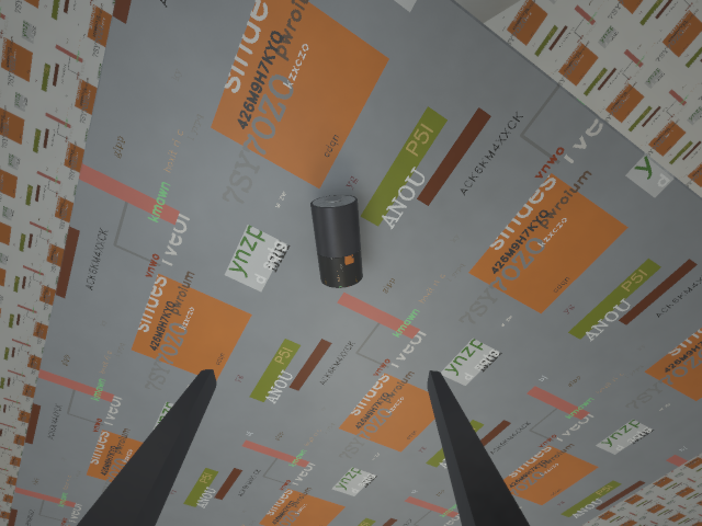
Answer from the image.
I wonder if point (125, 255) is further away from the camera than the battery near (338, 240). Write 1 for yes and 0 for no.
1
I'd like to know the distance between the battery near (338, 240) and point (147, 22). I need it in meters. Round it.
about 0.17 m
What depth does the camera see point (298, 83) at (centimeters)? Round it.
about 21 cm
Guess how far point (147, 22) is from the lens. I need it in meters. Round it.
about 0.19 m
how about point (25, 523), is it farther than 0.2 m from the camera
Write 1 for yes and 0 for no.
1
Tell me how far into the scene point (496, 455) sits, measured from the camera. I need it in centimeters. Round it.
about 37 cm
